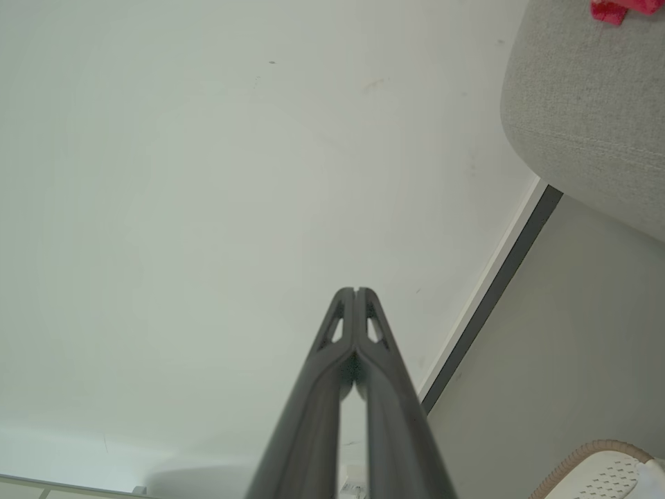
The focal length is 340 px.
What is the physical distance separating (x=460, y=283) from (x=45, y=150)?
829 millimetres

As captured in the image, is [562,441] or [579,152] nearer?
[579,152]

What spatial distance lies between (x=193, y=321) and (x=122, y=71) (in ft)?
1.588

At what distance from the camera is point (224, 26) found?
540 millimetres

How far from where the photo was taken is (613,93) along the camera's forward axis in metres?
0.208

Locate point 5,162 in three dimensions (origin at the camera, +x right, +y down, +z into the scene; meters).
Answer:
(-0.566, -0.151, 0.610)

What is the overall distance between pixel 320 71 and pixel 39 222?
58.5cm

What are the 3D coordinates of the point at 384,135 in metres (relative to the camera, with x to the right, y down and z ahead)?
(0.090, -0.202, 0.610)

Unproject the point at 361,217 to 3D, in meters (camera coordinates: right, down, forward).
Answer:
(0.056, -0.062, 0.674)

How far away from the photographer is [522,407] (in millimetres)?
609

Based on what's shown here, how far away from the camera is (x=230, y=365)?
0.824 meters

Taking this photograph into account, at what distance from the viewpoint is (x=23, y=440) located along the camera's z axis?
90.0cm

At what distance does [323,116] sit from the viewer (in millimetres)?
596

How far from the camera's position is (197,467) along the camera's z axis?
989mm

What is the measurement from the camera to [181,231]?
2.223ft

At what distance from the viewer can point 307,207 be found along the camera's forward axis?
0.663 m

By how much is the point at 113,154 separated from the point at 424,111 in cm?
54.1

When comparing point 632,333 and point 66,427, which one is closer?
point 632,333

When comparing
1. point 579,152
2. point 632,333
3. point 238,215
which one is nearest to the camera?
point 579,152

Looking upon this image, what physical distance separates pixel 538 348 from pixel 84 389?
3.433ft

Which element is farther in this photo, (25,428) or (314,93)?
(25,428)

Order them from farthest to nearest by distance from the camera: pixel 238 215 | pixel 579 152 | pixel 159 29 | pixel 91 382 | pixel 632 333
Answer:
pixel 91 382
pixel 238 215
pixel 159 29
pixel 632 333
pixel 579 152

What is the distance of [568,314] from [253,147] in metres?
0.639
